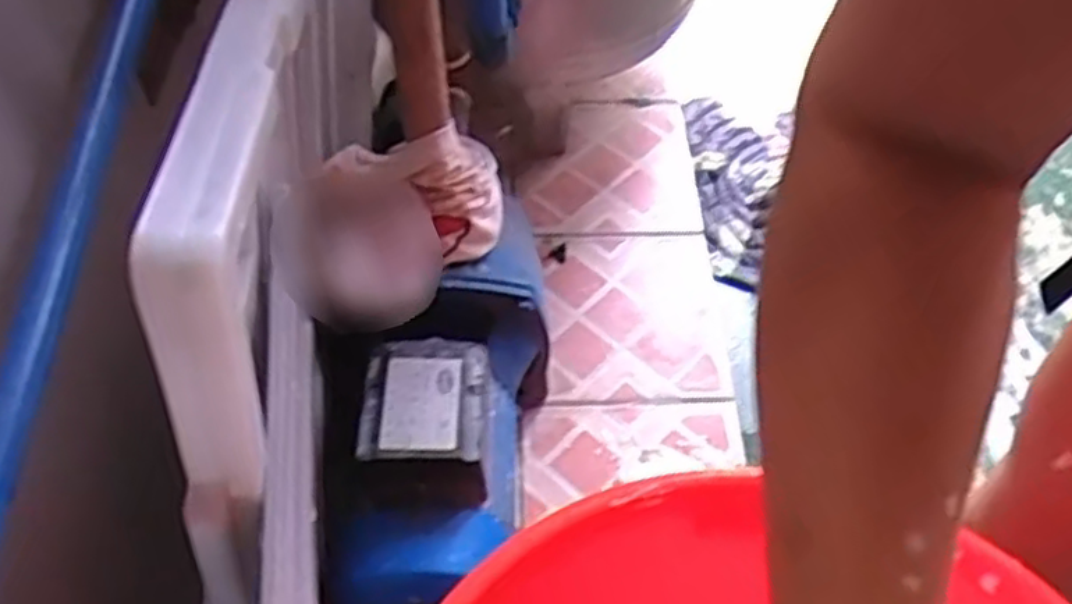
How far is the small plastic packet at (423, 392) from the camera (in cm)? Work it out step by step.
Edges: (363, 403), (490, 403)
True span: about 8.6 cm
Apparent span = 490 - 363 = 127 px
Focal length: about 930 px
Distance = focal length * true span / apparent span = 930 * 8.6 / 127 = 63.0 cm
